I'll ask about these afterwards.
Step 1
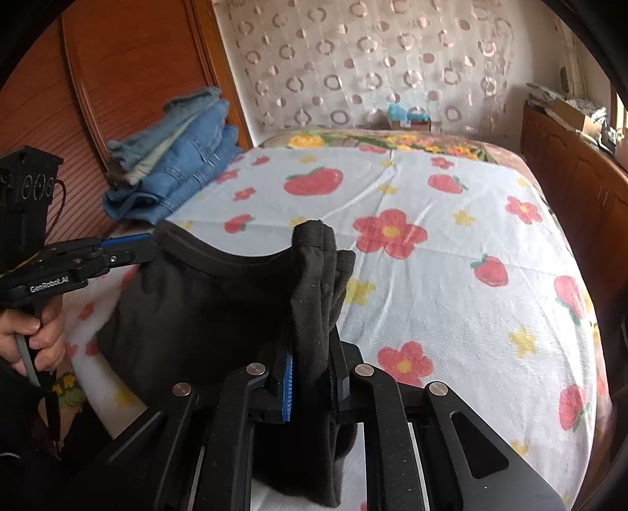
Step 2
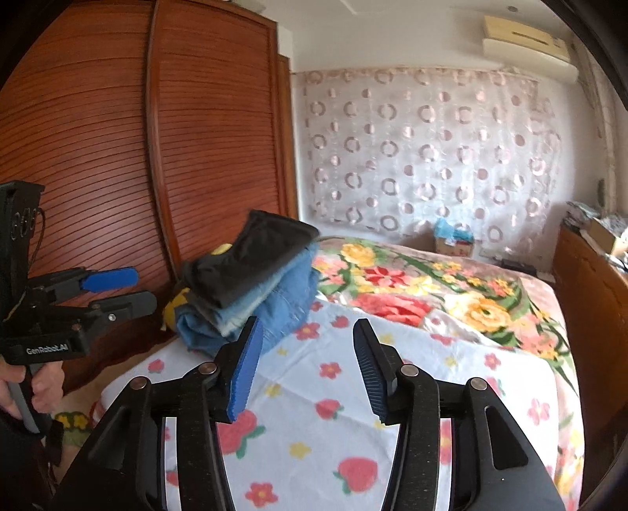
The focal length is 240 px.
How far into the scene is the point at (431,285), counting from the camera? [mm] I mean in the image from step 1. 162 millimeters
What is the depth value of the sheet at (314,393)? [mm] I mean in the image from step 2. 304 millimeters
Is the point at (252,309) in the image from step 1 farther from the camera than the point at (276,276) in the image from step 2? no
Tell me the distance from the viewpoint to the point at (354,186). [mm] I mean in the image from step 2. 2044 millimeters
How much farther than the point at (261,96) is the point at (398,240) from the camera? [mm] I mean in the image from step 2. 1033 millimeters
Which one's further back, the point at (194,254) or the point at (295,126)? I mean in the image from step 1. the point at (295,126)
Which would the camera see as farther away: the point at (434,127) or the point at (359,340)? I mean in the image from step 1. the point at (434,127)
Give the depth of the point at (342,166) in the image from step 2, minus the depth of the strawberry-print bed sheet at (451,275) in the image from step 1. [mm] 1866 millimeters
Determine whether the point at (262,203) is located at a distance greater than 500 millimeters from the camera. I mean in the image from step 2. yes
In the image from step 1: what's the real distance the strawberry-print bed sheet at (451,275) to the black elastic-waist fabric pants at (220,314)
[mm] 175 millimeters
